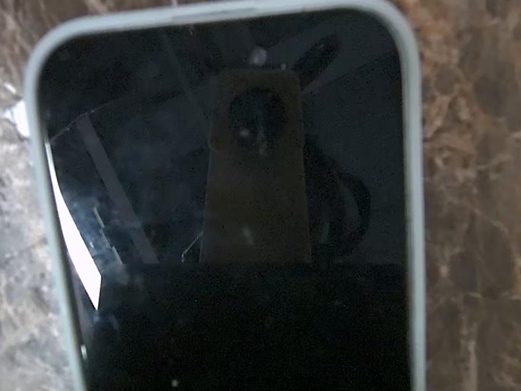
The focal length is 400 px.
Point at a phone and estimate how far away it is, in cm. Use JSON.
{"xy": [227, 122], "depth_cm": 8.5}
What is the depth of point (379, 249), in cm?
9.0
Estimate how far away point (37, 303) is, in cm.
9.1
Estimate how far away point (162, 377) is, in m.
0.09
